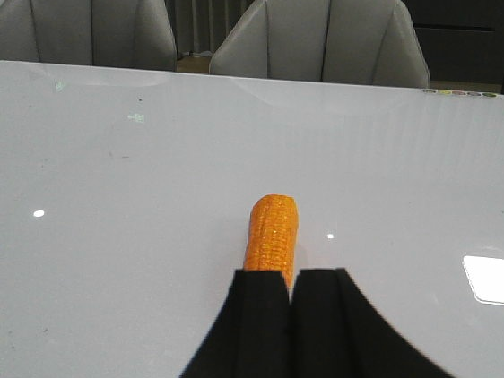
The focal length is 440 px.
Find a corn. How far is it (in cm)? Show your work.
Pixel: (273, 222)
Edge pixels: (248, 236), (294, 242)
Size in pixels = √((294 − 248)² + (242 − 236)²) = 46 px
Actual size ≈ 3.8 cm
Distance from the camera = focal length × actual size / size in pixels = 440 × 3.8 / 46 = 36.3 cm
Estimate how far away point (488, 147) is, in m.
0.634
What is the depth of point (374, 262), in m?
0.397
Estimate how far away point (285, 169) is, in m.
0.547
